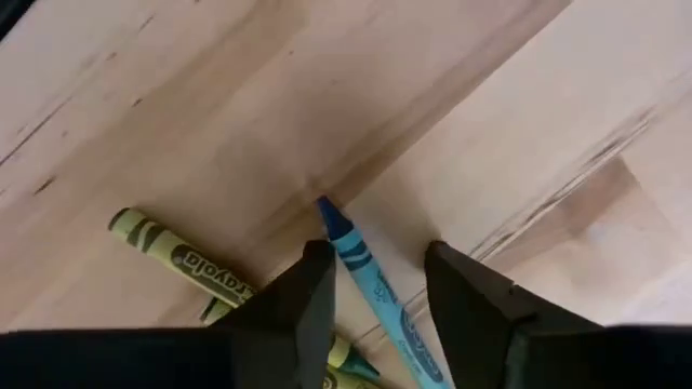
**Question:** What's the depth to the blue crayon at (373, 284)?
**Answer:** approximately 10.1 cm

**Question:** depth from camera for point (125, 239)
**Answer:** approximately 9.7 cm

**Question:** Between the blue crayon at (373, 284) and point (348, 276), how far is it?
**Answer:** approximately 0.8 cm

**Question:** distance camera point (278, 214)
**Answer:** approximately 10.0 cm

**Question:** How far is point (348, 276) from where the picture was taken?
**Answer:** approximately 10.5 cm

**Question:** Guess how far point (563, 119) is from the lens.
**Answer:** approximately 9.7 cm

